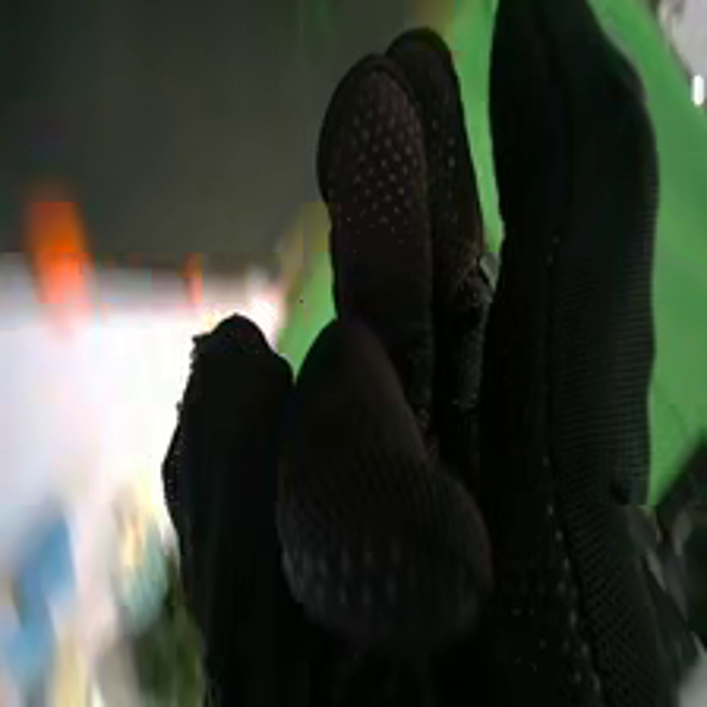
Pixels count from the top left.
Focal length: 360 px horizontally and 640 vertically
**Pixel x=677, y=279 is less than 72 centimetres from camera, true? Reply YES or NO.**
NO.

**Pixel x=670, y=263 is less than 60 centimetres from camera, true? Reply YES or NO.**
NO.

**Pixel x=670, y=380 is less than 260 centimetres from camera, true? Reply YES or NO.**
YES.

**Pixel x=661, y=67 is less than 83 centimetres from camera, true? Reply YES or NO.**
NO.

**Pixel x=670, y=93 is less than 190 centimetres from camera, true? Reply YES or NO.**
YES.

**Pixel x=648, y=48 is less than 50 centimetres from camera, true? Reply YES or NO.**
NO.

